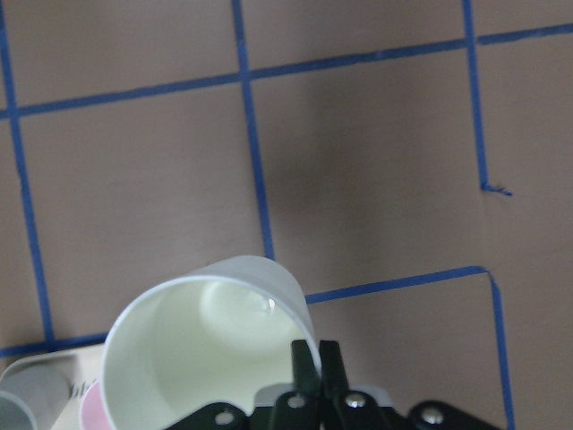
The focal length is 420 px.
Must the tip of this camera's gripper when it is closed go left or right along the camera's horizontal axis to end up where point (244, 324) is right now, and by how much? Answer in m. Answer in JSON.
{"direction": "left", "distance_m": 0.036}

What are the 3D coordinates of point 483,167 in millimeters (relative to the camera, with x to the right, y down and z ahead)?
(211, -53, 448)

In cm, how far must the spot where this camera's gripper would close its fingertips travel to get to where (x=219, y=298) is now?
7.6

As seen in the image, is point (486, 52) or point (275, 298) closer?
point (275, 298)

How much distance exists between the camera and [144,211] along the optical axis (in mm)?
432

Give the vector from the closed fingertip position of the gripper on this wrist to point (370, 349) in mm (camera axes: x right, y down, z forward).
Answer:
(76, 87, 292)

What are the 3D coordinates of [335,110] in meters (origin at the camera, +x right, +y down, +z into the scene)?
(0.049, -0.112, 0.437)

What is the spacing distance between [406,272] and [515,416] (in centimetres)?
20.8

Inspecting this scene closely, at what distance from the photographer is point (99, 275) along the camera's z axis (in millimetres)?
433

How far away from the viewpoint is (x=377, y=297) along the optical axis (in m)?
0.450

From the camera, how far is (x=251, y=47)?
42.9 centimetres

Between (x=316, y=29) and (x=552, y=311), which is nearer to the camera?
(x=316, y=29)

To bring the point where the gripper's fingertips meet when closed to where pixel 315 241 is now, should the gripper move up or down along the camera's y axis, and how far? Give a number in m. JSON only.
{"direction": "up", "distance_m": 0.031}

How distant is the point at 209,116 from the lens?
1.412 ft

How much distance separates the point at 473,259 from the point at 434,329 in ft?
0.286

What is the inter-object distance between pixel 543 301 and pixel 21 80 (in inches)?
23.67

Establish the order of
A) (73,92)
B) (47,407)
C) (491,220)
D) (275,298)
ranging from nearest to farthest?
(275,298)
(47,407)
(73,92)
(491,220)

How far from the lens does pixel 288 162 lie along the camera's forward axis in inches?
17.22

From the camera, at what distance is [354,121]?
438 millimetres

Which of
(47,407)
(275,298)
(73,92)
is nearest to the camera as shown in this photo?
(275,298)

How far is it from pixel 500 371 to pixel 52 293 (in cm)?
49.2

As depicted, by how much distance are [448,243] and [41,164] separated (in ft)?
1.429

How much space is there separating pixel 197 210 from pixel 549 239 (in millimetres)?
384

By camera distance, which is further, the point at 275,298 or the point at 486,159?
the point at 486,159

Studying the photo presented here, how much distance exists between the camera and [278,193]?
438 mm

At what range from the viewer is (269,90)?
43.2 centimetres

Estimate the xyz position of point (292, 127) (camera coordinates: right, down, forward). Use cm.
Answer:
(0.4, -9.3, 43.5)
